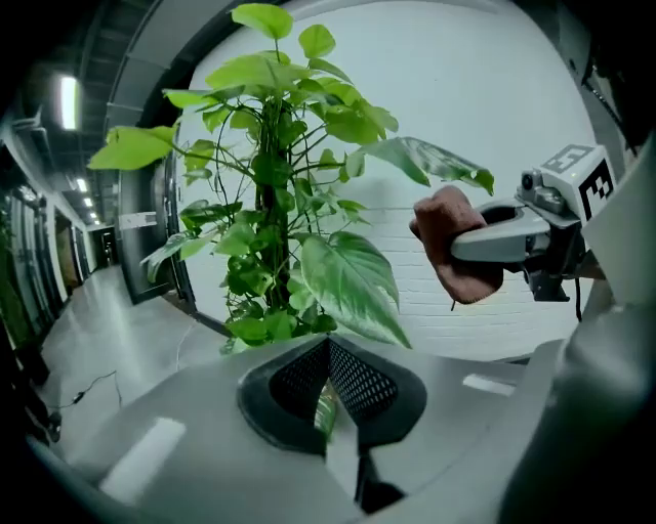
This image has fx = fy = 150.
Less than 19 inches between the lens and the surface at (311, 282)? Answer: Yes
Measure the surface at (448, 216) to the surface at (280, 198), straight line. [inches] Answer in a sentence. Answer: A straight line from the surface at (448, 216) to the surface at (280, 198) would be 12.2 inches long.
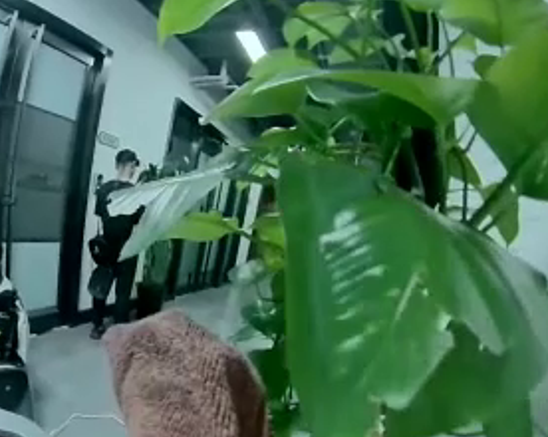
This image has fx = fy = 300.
Less than 5 inches between the lens and the brown cloth at (185, 434)? Answer: Yes
Measure the brown cloth at (185, 434) to the surface at (143, 64), straight line. [inches] Answer in a sentence. Answer: A straight line from the brown cloth at (185, 434) to the surface at (143, 64) would be 139.2 inches long.
